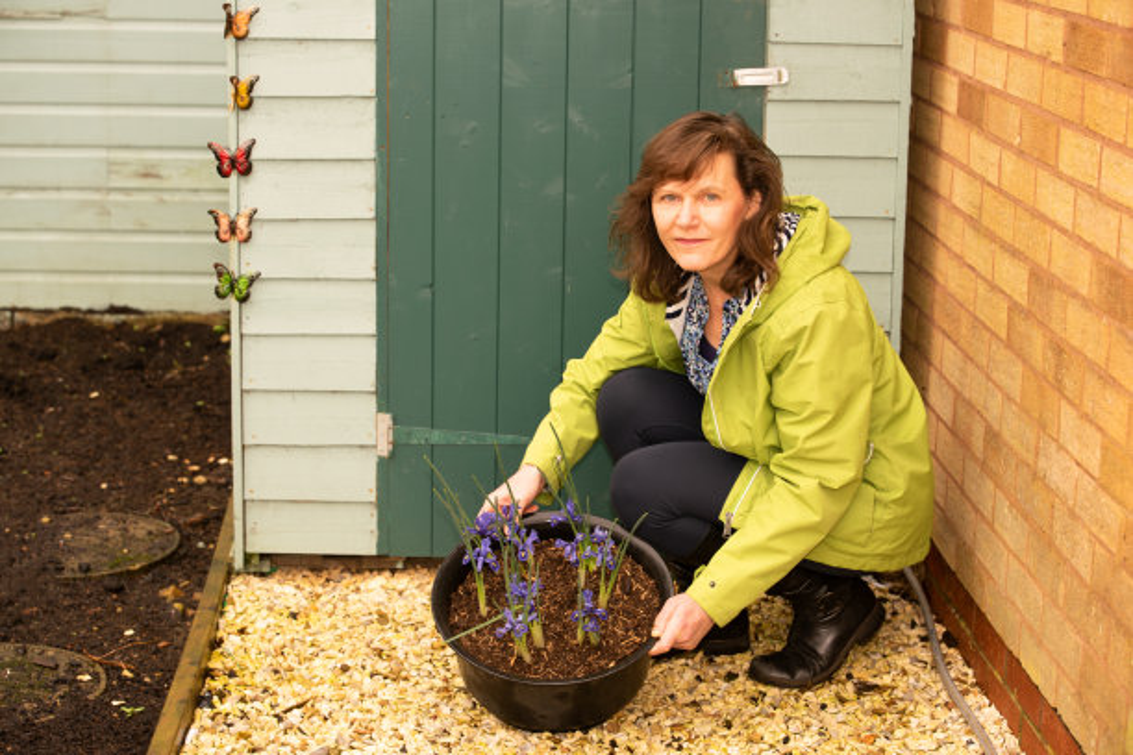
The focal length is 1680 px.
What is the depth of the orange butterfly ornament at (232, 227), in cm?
436.3
